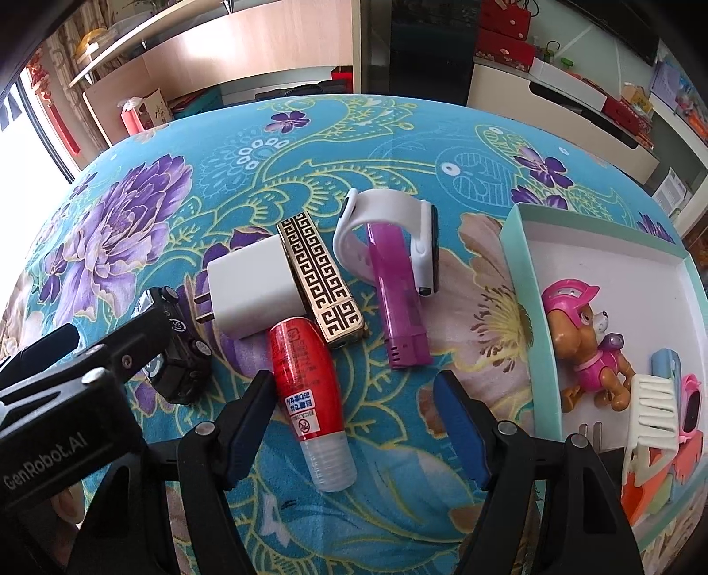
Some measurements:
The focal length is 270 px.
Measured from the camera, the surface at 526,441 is 6 cm away.
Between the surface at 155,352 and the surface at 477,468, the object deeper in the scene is the surface at 155,352.
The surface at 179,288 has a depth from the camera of 15 cm.
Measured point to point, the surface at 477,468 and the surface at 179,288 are 18 cm apart.
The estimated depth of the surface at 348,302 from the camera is 13 cm.
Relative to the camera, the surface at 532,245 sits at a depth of 15 cm.
